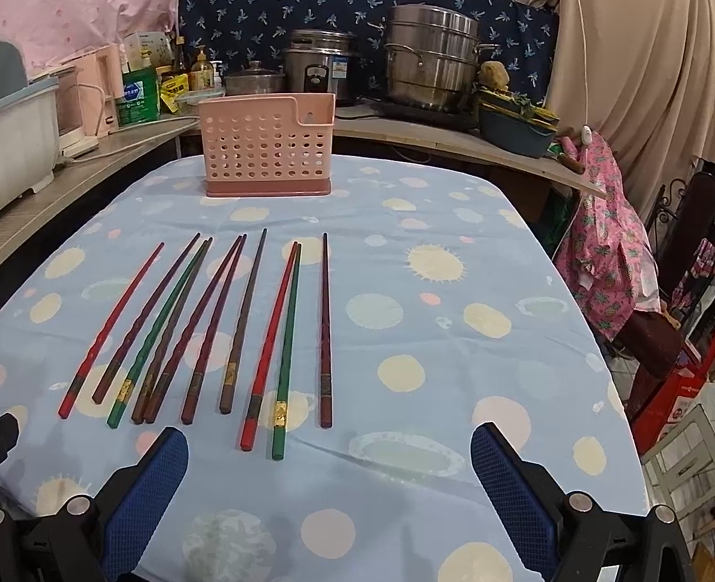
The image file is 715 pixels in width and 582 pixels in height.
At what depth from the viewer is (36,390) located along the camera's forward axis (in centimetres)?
19.2

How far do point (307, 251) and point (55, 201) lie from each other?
375 millimetres

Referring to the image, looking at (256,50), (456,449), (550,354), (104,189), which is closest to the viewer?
(456,449)

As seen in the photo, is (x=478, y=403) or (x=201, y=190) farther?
(x=201, y=190)

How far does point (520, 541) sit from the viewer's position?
0.219 feet

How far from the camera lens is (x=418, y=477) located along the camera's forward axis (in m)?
0.19

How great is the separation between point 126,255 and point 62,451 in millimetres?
252

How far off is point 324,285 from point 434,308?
4.08 inches

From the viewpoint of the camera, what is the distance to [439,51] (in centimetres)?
76.8

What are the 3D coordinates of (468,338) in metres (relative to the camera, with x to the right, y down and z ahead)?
(0.095, 0.039, 0.288)

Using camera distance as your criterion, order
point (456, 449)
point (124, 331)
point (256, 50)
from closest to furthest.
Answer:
point (456, 449) < point (124, 331) < point (256, 50)

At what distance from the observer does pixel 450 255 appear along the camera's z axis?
0.39m

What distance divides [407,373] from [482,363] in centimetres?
6.6

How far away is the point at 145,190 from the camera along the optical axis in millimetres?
497

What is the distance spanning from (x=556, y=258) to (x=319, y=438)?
1.00 m

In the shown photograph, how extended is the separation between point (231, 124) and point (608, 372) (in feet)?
1.74

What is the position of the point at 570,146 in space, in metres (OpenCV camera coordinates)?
(0.774, -0.545, 1.021)

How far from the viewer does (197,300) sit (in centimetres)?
29.6

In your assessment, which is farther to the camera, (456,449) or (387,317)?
(387,317)

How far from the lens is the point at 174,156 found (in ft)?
2.42

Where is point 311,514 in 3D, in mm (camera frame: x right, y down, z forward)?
(-24, 123, 165)

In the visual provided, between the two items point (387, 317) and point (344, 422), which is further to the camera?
point (387, 317)

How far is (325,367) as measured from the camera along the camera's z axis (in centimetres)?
24.9
